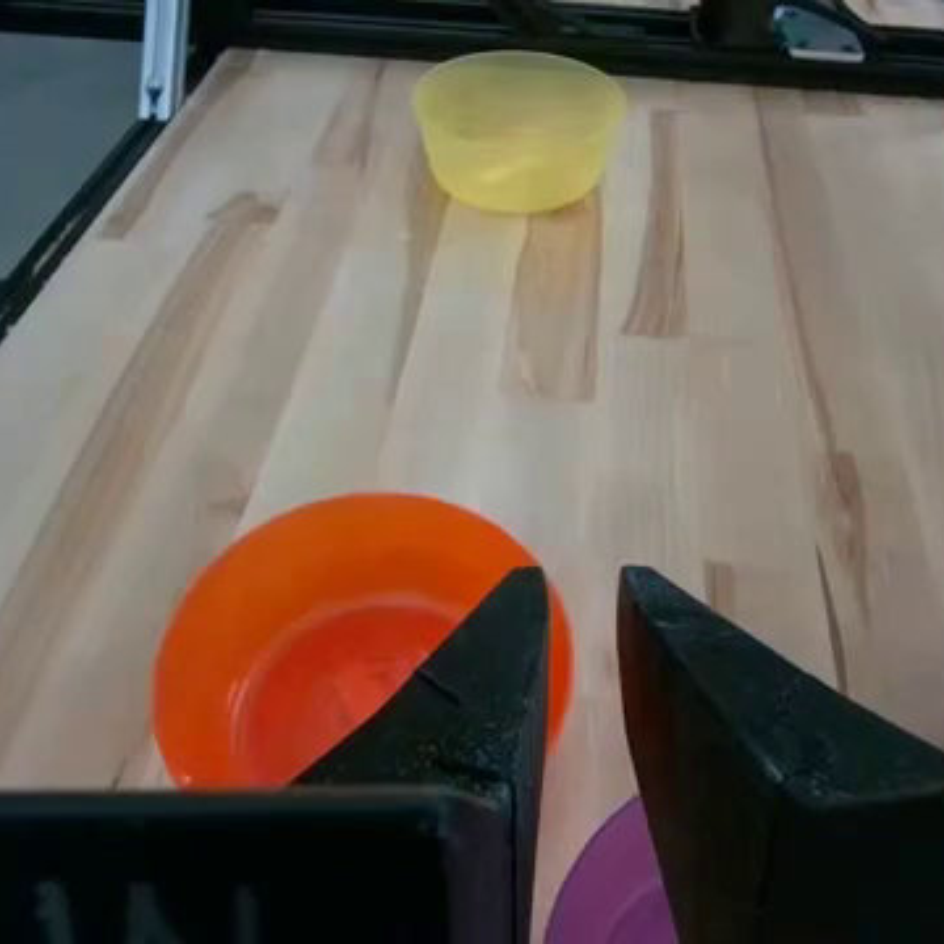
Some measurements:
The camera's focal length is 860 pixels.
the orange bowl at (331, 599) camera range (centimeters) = 29.6
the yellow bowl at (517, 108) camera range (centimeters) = 51.0
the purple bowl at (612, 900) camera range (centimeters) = 23.2
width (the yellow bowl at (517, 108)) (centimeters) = 10.3
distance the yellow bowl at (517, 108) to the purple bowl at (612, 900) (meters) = 0.434
